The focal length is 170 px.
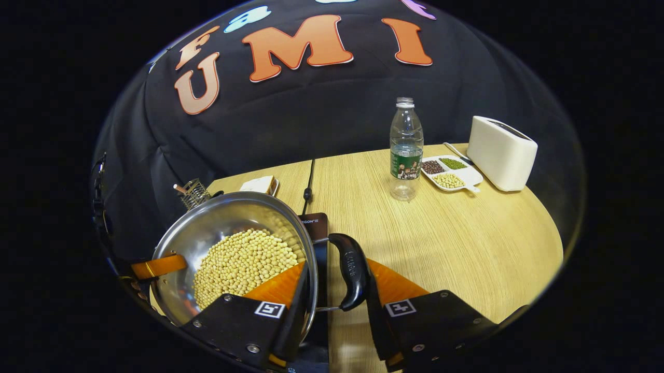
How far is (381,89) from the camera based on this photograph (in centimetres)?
46.6

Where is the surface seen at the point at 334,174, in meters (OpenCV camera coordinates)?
(0.007, -0.050, 0.456)

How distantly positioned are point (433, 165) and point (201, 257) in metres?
0.564

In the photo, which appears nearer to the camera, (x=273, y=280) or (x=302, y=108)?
(x=273, y=280)

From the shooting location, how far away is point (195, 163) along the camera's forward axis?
64.1 cm

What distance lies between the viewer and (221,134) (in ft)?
1.808

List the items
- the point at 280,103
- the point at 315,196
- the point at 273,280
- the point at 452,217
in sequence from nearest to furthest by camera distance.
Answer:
the point at 273,280
the point at 452,217
the point at 315,196
the point at 280,103

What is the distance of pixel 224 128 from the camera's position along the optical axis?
21.01 inches

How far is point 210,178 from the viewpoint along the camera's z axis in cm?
71.6

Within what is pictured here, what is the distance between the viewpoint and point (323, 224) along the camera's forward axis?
9.64 inches

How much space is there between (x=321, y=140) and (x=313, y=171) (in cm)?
18.3

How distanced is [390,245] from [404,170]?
154 millimetres

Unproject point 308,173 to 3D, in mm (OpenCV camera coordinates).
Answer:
(-70, -60, 490)

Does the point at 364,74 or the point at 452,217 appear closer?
the point at 452,217

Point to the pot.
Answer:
(181,248)

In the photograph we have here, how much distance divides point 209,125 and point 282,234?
685 millimetres

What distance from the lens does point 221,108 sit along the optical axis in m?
0.470

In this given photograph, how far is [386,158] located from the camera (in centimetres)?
48.8
